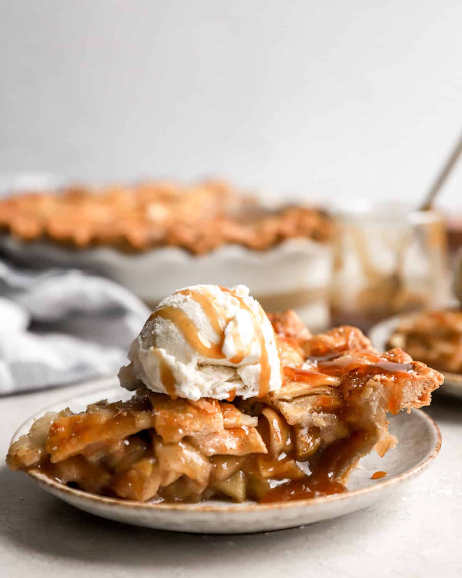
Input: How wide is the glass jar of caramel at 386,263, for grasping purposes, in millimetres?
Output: 84 millimetres.
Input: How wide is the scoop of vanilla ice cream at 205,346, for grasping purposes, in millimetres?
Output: 53 millimetres.
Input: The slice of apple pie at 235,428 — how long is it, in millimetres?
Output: 156 millimetres.
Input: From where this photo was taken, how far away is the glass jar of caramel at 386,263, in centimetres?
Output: 68.2 centimetres.
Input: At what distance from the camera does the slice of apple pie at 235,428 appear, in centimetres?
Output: 40.0 centimetres.
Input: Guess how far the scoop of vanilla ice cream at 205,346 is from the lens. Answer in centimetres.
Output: 40.2 centimetres.
